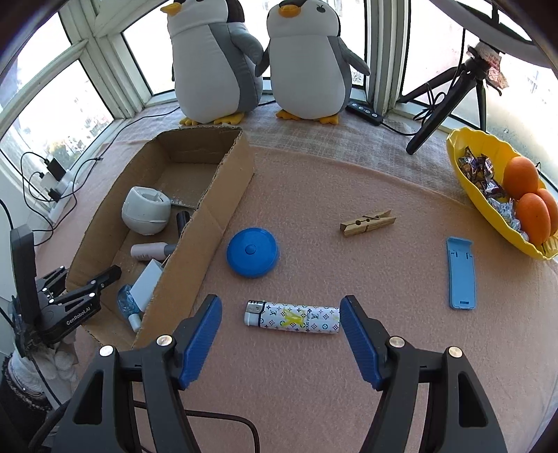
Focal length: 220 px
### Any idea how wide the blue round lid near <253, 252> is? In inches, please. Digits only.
1.9

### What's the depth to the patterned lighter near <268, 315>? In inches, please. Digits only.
6.9

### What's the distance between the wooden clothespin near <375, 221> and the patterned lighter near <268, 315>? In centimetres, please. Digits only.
13.5

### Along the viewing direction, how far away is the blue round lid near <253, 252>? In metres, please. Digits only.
0.201

